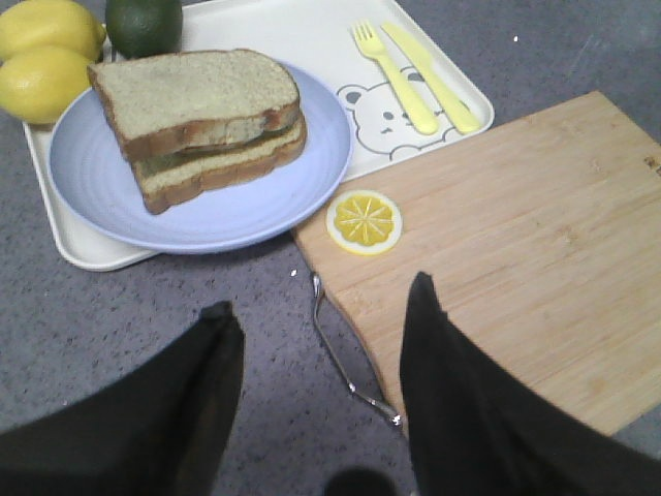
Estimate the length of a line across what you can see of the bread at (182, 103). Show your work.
Real span ≈ 13.8 cm
Endpoints: (105, 114), (296, 87)
Apparent span = √((296 − 105)² + (114 − 87)²) = 193 px
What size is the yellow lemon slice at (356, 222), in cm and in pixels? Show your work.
Real span ≈ 5.6 cm
Endpoints: (326, 222), (402, 222)
Apparent span = 402 − 326 = 76 px
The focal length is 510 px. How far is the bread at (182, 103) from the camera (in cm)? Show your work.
Depth = focal length × real span / apparent span = 510 × 13.8 / 193 = 36.5 cm
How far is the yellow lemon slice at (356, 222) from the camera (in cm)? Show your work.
Depth = focal length × real span / apparent span = 510 × 5.6 / 76 = 37.6 cm
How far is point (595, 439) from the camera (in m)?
0.07
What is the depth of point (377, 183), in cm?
40.0
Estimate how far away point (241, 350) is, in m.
0.12
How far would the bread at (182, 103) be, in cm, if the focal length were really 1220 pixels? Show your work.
Depth = focal length × real span / apparent span = 1220 × 13.8 / 193 = 87.2 cm
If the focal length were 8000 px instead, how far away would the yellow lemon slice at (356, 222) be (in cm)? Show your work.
Depth = focal length × real span / apparent span = 8000 × 5.6 / 76 = 589.5 cm
